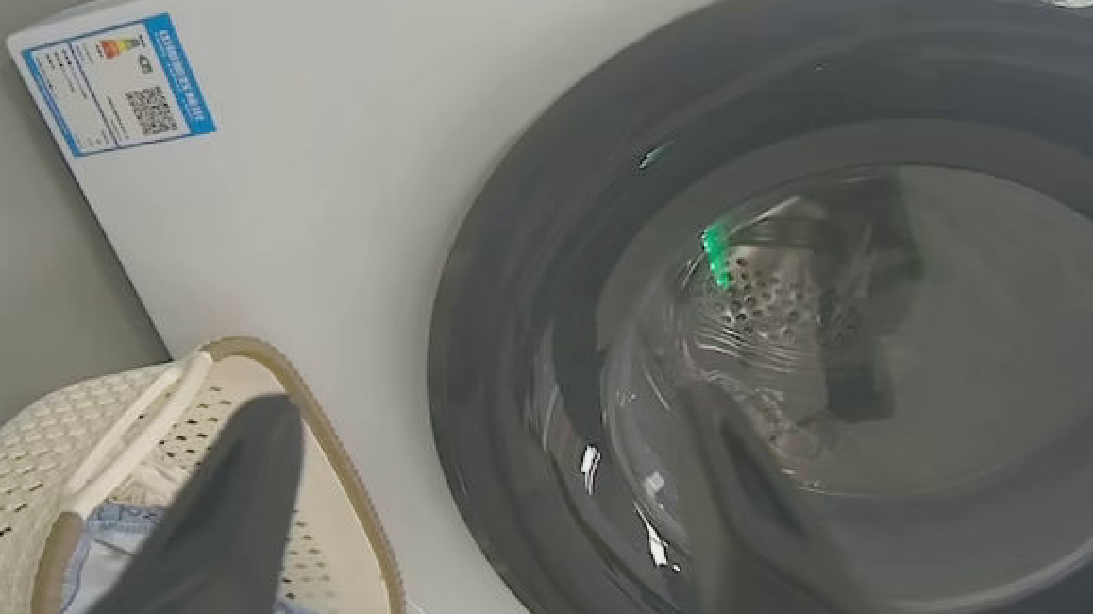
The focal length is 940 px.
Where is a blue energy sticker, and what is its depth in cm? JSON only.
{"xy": [112, 76], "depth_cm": 50.2}
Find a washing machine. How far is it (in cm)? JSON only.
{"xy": [1078, 110], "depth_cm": 38.1}
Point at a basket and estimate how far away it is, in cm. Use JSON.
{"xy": [104, 441], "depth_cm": 41.6}
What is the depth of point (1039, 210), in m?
0.44
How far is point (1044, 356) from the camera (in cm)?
49.7
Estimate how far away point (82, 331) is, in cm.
56.3
